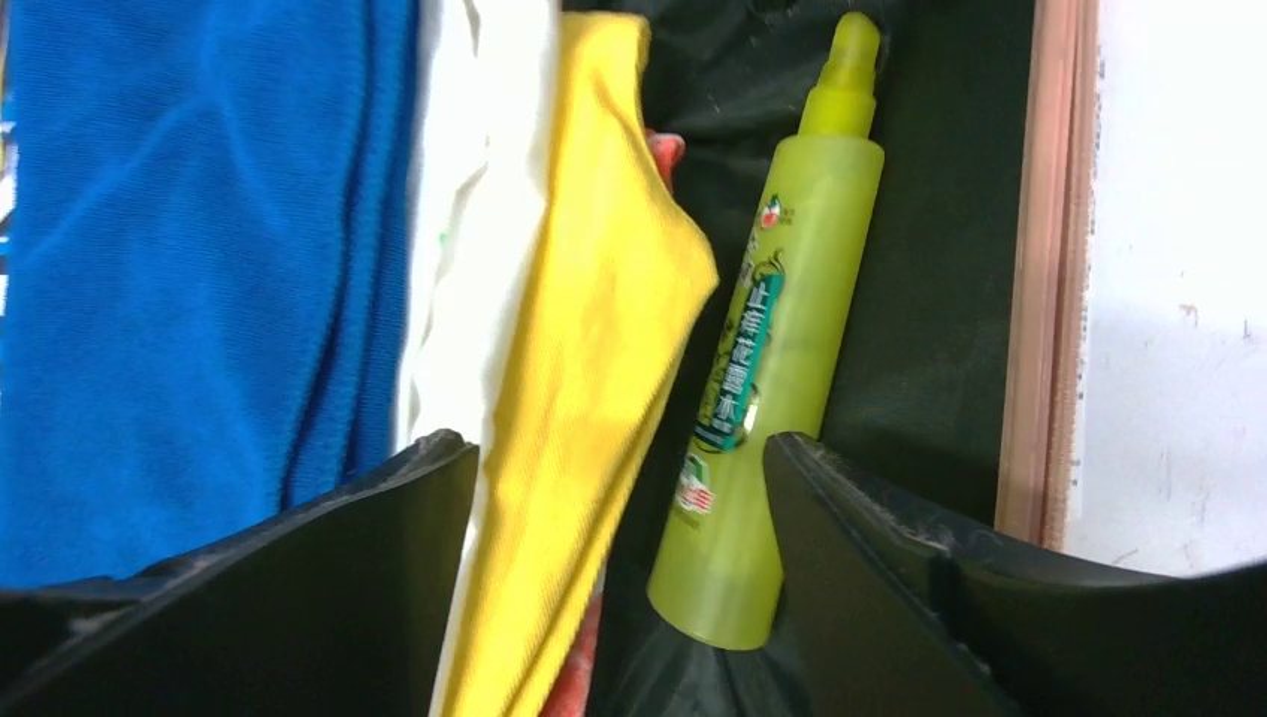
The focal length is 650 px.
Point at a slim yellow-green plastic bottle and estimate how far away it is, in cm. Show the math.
Pixel: (714, 586)
Opposite edges: (728, 315), (840, 343)
Size in the image = √((840 - 728)² + (343 - 315)²) = 115 px
Physical size ≈ 3.8 cm
Distance from the camera = focal length × physical size / size in the image = 650 × 3.8 / 115 = 21.5 cm
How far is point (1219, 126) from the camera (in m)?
0.208
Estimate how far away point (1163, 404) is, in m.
0.211
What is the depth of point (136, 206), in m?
0.195
